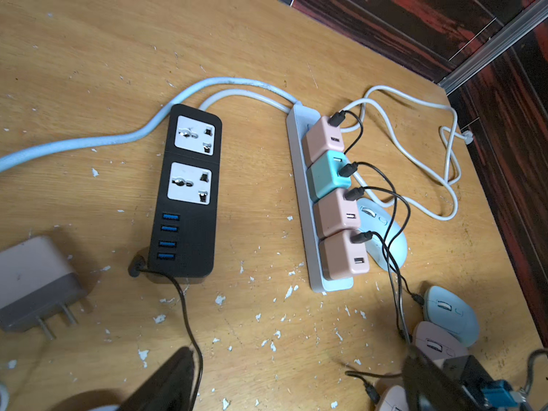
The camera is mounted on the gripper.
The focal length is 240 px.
A string stretched from the white power strip @ column 304, row 195 to the black power strip @ column 188, row 188 would measure 5 in.
The pale blue mouse @ column 452, row 311 is approximately 2 in in width.
Of the pale blue mouse @ column 452, row 311 and the loose charger @ column 23, row 282, the shallower in depth is the loose charger.
Comparing the black power strip @ column 188, row 188 with the white power strip @ column 304, row 195, the object at greater depth is the white power strip.
